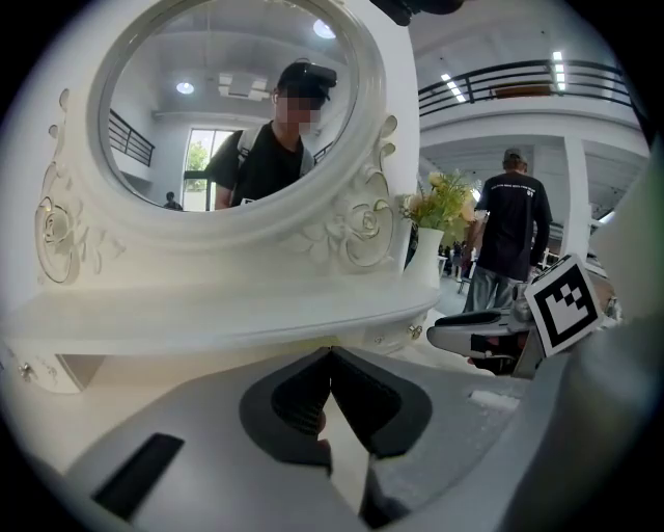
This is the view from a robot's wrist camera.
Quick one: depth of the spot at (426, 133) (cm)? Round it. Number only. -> 169
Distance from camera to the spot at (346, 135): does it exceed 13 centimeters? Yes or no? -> Yes.
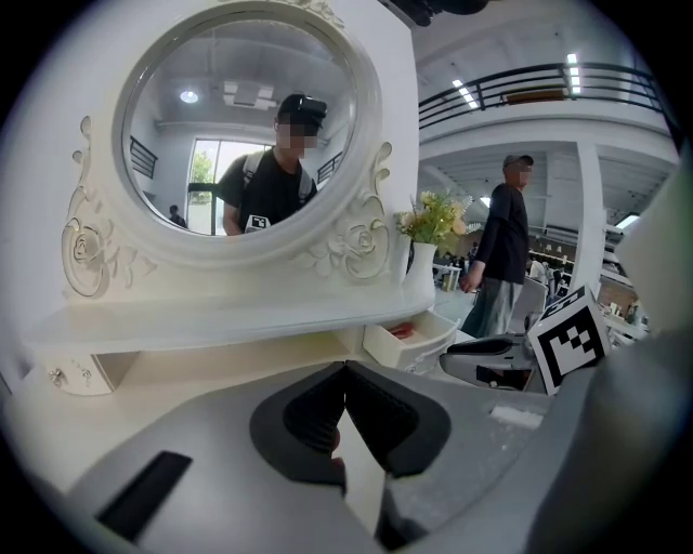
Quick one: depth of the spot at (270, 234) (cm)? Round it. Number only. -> 23
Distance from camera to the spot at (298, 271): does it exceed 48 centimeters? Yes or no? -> No.
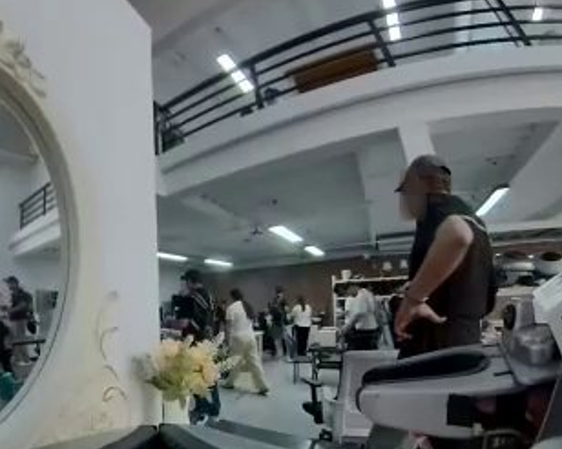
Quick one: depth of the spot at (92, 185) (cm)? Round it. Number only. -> 39
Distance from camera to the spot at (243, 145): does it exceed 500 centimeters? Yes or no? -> No.
